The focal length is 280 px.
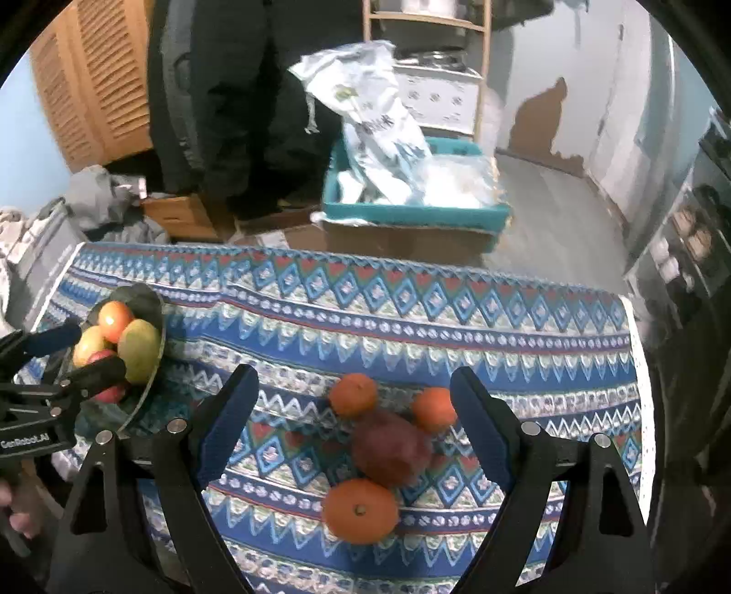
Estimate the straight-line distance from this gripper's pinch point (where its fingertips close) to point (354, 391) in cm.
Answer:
12.7

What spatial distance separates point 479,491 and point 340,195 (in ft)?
1.789

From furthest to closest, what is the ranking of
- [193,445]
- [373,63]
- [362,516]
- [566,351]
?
[373,63] → [566,351] → [362,516] → [193,445]

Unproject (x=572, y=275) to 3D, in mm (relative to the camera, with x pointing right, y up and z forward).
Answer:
(817, 74, 818)

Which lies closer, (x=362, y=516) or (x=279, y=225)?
(x=362, y=516)

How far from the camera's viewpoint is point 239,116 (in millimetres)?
460

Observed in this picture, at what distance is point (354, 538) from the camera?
0.161 metres

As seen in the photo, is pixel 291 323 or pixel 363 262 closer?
pixel 291 323

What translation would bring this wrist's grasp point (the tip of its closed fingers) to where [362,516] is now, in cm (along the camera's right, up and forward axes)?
(0.6, -13.4, 3.9)

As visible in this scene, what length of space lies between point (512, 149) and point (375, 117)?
4.209 feet

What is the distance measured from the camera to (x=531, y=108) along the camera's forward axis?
3.413 ft

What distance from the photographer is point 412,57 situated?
55.2cm

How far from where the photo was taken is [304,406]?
0.274 meters

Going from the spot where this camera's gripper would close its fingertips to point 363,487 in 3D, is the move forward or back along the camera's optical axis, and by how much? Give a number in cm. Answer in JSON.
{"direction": "forward", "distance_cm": 6.1}

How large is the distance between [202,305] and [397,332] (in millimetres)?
260

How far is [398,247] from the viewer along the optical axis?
546mm

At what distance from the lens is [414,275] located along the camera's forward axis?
0.338 meters

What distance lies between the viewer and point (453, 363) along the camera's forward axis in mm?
297

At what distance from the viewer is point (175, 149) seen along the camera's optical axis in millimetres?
523

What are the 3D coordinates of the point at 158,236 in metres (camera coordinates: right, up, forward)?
(-0.731, 0.220, 0.861)

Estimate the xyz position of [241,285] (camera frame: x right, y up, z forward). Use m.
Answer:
(-0.139, 0.013, 0.331)

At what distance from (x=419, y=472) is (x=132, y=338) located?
338 mm

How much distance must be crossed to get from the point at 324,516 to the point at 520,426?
19.4 cm

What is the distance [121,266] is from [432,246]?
24.22 inches

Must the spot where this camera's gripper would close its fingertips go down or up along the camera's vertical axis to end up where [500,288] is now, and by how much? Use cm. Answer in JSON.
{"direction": "up", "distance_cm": 4.6}

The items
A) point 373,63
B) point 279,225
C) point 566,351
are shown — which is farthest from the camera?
point 279,225

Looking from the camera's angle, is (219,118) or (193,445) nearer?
(193,445)
